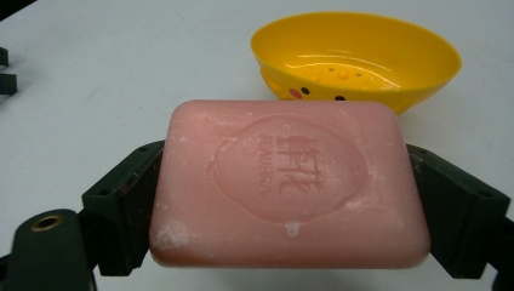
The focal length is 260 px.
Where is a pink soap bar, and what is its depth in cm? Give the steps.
Pixel: (287, 190)
Opposite edges: (159, 184), (415, 184)
Size in the image = 415 - 159 = 256 px
Actual size ~ 7.2 cm
Distance from the camera = focal length * actual size / size in the image = 260 * 7.2 / 256 = 7.3 cm
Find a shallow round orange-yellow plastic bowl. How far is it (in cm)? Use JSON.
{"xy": [335, 56], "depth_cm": 19.8}
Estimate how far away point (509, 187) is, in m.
0.155
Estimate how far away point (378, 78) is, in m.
0.183
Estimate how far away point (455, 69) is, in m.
0.141
